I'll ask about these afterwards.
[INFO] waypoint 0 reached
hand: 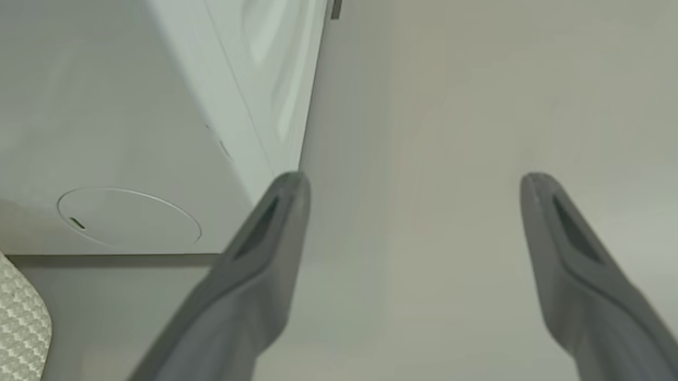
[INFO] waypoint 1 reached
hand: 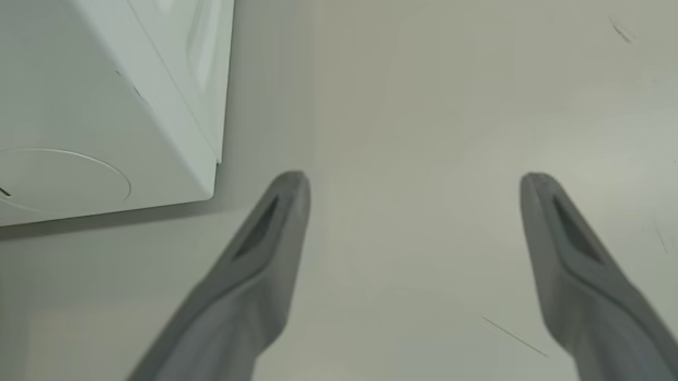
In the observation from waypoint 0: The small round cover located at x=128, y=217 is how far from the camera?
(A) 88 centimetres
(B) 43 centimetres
(B)
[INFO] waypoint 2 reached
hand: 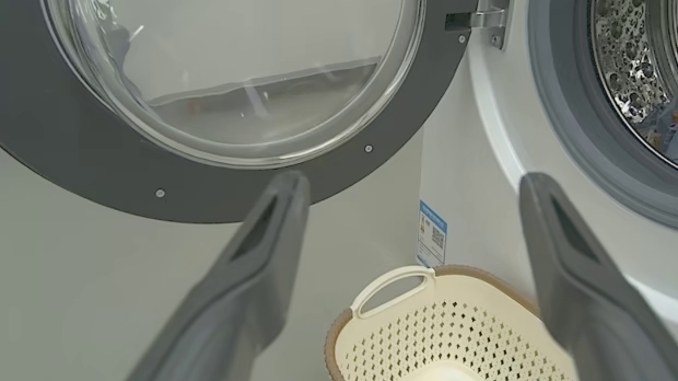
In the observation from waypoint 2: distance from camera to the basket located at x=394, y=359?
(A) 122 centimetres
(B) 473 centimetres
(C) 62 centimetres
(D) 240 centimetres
(C)
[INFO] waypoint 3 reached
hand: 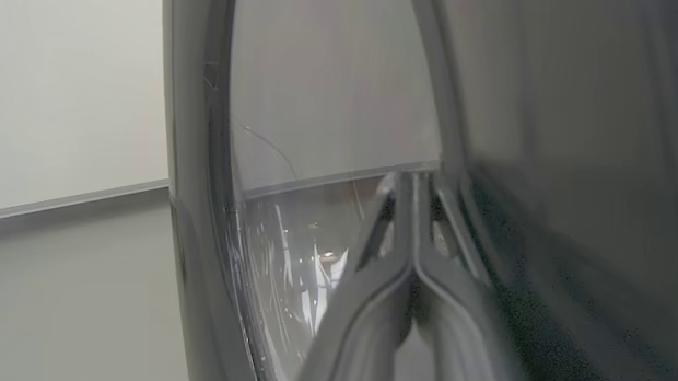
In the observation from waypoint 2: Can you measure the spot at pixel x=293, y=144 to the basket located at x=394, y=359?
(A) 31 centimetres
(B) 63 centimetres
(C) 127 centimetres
(A)
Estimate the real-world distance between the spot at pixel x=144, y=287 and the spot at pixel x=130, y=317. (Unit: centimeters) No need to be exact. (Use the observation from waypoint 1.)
3 centimetres
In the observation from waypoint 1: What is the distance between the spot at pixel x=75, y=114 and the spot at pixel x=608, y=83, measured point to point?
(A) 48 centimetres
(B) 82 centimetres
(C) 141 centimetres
(A)
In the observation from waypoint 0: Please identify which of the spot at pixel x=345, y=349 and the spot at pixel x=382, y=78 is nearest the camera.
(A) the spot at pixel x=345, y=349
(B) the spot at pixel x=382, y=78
(A)
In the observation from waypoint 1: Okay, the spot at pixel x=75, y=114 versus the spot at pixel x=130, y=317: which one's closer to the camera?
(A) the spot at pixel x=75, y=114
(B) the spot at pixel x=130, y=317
(A)
